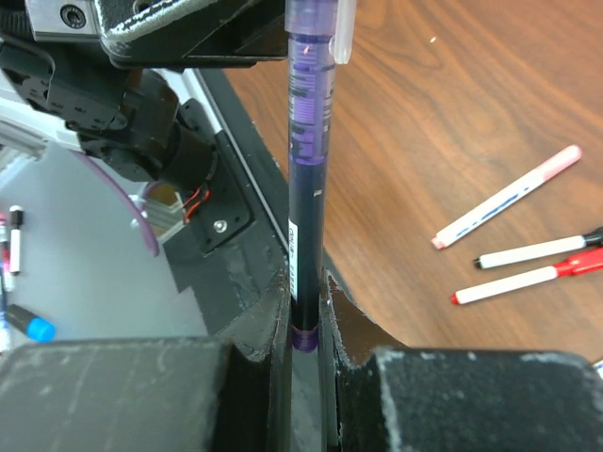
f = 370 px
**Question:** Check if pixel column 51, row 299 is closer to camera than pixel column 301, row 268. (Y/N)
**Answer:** N

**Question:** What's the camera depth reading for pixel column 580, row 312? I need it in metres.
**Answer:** ~0.251 m

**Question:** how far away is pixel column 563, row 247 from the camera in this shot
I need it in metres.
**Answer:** ~0.258 m

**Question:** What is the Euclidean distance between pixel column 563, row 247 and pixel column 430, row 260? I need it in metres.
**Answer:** ~0.093 m

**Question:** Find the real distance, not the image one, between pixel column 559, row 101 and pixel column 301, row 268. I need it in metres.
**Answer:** ~0.292 m

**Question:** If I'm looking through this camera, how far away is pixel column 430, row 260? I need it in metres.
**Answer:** ~0.303 m

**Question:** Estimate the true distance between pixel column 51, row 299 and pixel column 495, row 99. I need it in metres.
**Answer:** ~0.571 m

